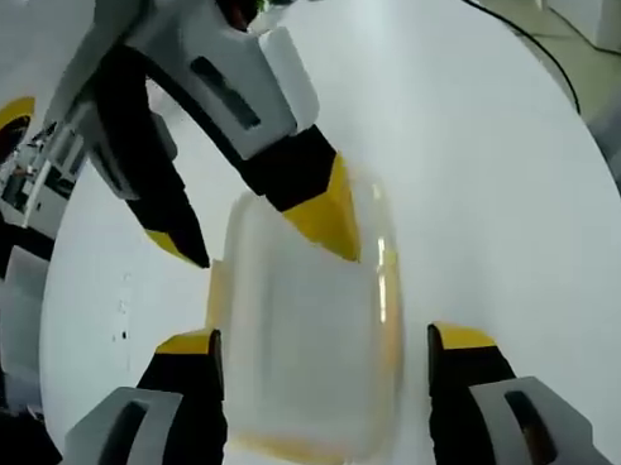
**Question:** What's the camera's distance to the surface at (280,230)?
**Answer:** Roughly 9.9 inches.

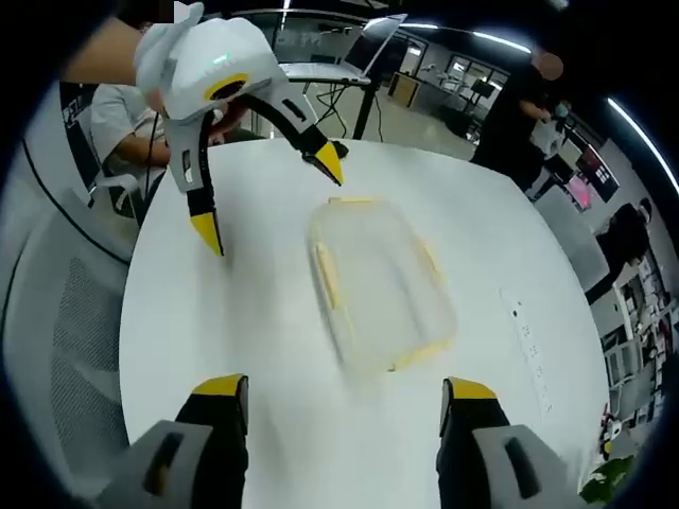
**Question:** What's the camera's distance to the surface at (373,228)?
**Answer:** Roughly 12.9 inches.

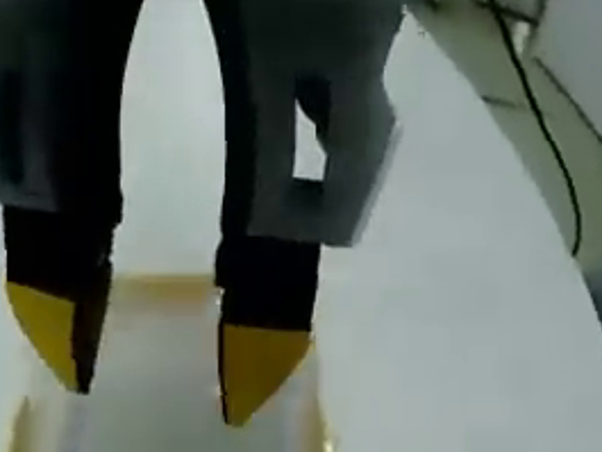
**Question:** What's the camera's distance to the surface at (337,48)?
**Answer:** Roughly 3.2 inches.

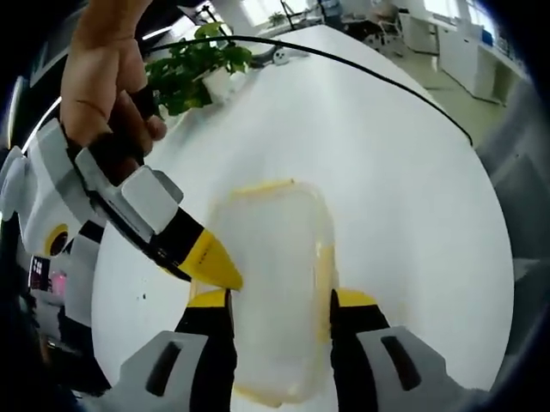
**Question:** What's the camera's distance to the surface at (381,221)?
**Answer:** Roughly 6.7 inches.

